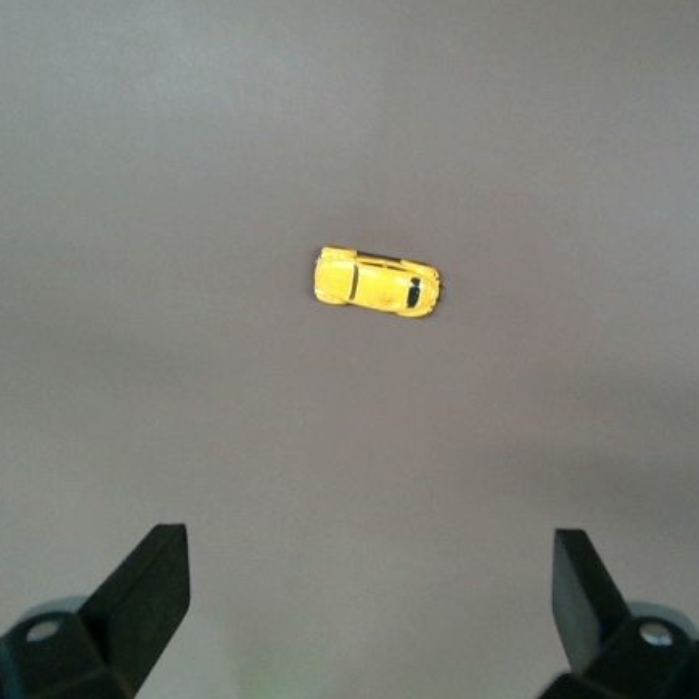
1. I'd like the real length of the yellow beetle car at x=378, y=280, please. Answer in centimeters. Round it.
11 cm.
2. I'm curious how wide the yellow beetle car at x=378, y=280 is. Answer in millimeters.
44 mm.
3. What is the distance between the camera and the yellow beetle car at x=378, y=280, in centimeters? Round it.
51 cm.
